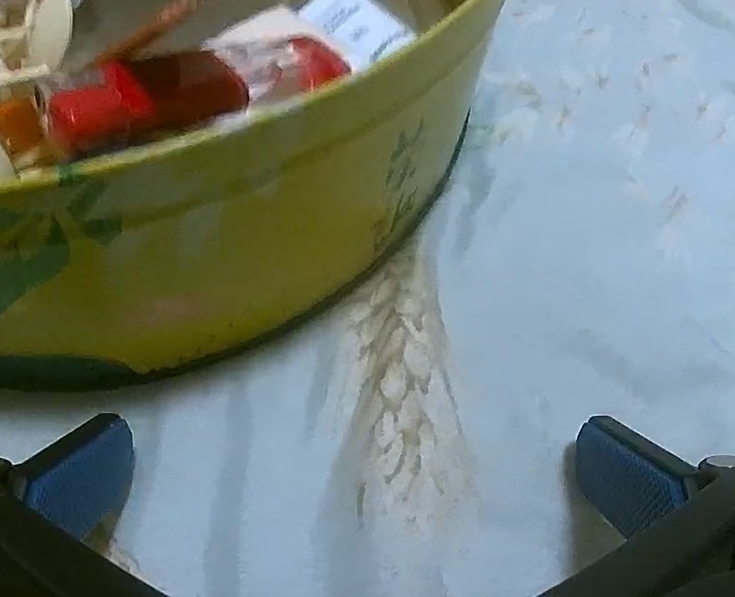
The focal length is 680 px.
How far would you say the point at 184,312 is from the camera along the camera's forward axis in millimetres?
149

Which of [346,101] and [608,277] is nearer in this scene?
[346,101]

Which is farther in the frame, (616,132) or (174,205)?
(616,132)

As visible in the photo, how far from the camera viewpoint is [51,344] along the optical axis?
14.3 cm

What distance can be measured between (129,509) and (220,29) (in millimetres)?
170

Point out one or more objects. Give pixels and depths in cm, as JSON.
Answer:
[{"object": "white card", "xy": [353, 20], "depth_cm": 21.7}]

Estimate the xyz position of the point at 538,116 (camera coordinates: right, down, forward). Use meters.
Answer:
(0.059, -0.062, 0.224)

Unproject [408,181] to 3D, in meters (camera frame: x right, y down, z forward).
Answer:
(0.011, -0.030, 0.174)

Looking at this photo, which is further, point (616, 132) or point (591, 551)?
point (616, 132)

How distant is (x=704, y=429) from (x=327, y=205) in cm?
11.0

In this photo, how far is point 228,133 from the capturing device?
113 mm

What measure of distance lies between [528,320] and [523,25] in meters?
0.13

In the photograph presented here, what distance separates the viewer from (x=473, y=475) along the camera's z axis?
0.15 metres

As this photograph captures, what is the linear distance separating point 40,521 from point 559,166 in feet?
0.61

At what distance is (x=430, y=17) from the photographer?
0.803 ft

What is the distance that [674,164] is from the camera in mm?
212

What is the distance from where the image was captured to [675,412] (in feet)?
0.53

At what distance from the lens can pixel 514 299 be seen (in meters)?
0.18
